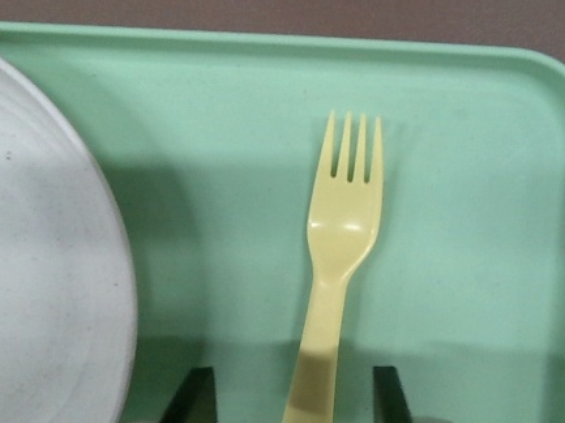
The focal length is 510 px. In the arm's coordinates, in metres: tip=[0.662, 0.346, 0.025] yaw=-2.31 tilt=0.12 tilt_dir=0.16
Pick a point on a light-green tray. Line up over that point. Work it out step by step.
Light-green tray: pixel (470, 297)
Spot straight below the gripper: (299, 375)
Offset right in the image ~ 0.061 m
Offset up in the image ~ 0.027 m
Image right, in the arm's axes = (cos(yaw), sin(yaw)) = (cos(-2.31), sin(-2.31)) = (-0.674, -0.739)
Image up, in the arm's axes = (-sin(yaw), cos(yaw)) = (0.739, -0.674)
Move = offset right * image right + offset up * image up = 0.061 * (-0.674, -0.739) + 0.027 * (0.739, -0.674) = (-0.021, -0.063) m
New position = tip + move = (0.662, 0.346) + (-0.021, -0.063) = (0.641, 0.283) m
Length of the move = sqrt((-0.021)**2 + (-0.063)**2) = 0.066 m
Lined up to begin with (within 0.02 m)? 0.066 >= 0.02, so no
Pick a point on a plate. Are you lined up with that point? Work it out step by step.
Plate: pixel (20, 280)
Spot straight below the gripper: (299, 375)
Offset right in the image ~ -0.106 m
Offset up in the image ~ 0.033 m
Image right, in the arm's axes = (cos(yaw), sin(yaw)) = (cos(-2.31), sin(-2.31)) = (-0.674, -0.739)
Image up, in the arm's axes = (-sin(yaw), cos(yaw)) = (0.739, -0.674)
Move = offset right * image right + offset up * image up = -0.106 * (-0.674, -0.739) + 0.033 * (0.739, -0.674) = (0.096, 0.056) m
New position = tip + move = (0.662, 0.346) + (0.096, 0.056) = (0.758, 0.402) m
Length of the move = sqrt(0.096**2 + 0.056**2) = 0.111 m
Lined up (within 0.02 m)? 0.111 >= 0.02, so no
